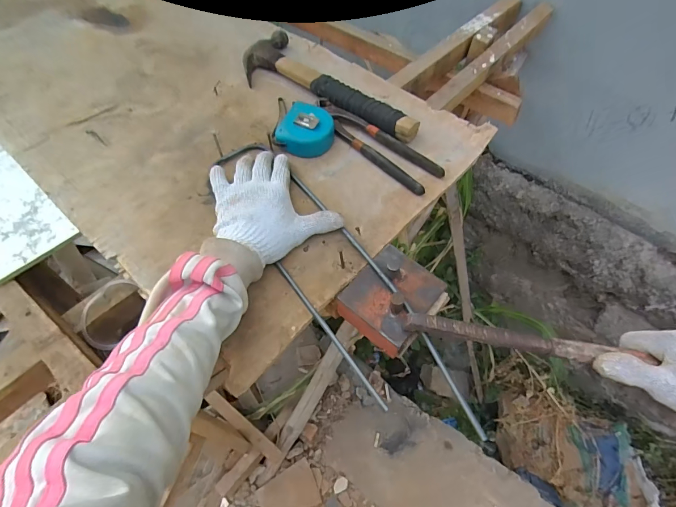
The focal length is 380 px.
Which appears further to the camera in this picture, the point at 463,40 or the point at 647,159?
the point at 647,159

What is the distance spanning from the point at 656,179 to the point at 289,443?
131.4 cm

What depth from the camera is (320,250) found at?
47.6 cm

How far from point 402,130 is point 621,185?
0.889 m

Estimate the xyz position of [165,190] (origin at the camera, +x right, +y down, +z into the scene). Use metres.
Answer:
(-0.243, -0.089, 0.529)

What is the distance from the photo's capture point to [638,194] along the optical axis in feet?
3.470

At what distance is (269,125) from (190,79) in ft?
0.621

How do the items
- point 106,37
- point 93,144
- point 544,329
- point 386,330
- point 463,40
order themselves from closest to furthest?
point 386,330 → point 93,144 → point 106,37 → point 463,40 → point 544,329

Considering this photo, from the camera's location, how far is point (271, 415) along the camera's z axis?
125.2cm

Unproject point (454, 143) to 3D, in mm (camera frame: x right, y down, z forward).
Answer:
(172, -162, 553)

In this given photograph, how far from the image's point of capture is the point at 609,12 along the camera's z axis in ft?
2.783

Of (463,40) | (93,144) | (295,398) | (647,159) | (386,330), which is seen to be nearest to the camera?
(386,330)

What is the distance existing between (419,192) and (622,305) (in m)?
1.143

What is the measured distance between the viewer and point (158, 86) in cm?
64.1

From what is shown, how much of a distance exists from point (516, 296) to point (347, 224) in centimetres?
131.3

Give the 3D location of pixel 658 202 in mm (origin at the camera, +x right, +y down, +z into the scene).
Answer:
(885, -142, 1037)

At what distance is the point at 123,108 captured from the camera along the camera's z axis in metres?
0.615

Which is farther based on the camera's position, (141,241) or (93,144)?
(93,144)

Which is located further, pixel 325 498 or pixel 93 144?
pixel 325 498

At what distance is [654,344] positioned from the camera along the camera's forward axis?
14.65 inches

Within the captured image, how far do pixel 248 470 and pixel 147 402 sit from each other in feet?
3.571

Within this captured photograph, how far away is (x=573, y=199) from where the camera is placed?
46.86 inches

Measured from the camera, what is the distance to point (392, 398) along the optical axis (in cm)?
131.5
